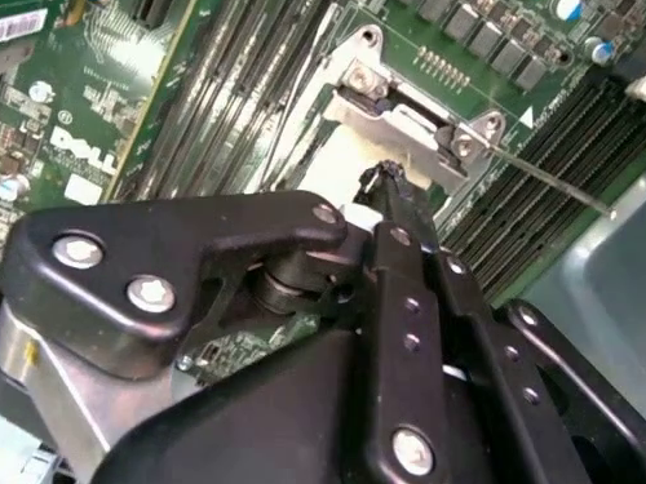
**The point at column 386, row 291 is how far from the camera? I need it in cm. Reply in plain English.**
The point at column 386, row 291 sits 10 cm from the camera.

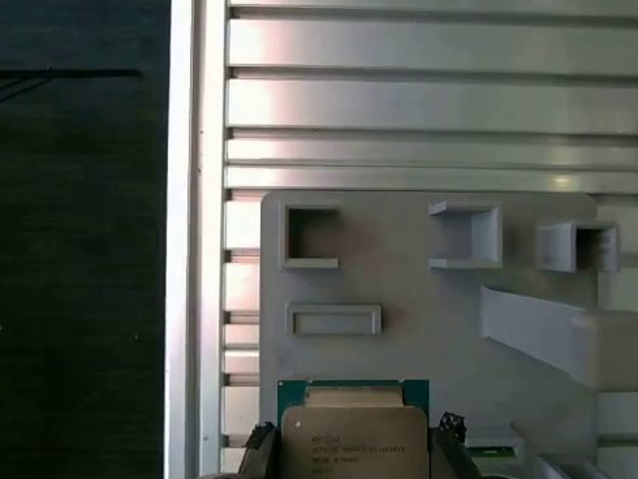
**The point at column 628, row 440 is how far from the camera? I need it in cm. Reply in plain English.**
The point at column 628, row 440 sits 34 cm from the camera.

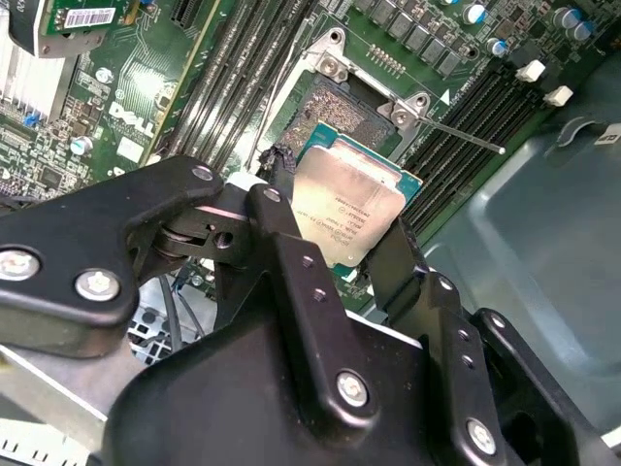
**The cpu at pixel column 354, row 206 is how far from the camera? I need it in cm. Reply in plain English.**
The cpu at pixel column 354, row 206 sits 15 cm from the camera.

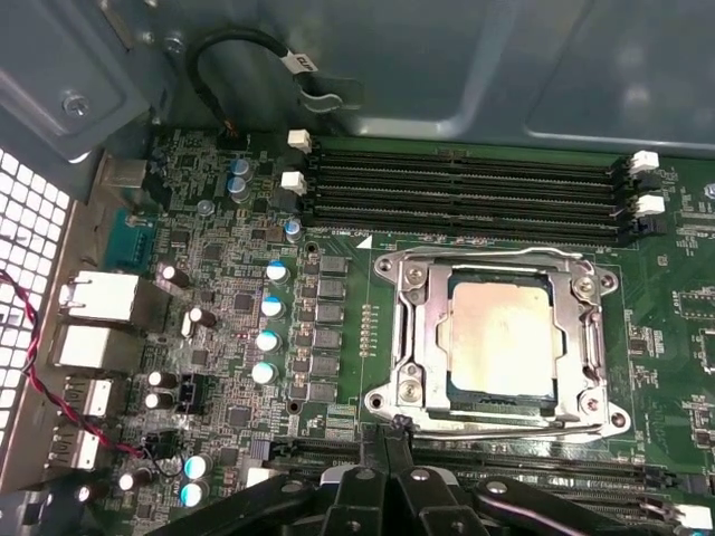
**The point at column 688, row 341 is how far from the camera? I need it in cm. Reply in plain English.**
The point at column 688, row 341 sits 18 cm from the camera.

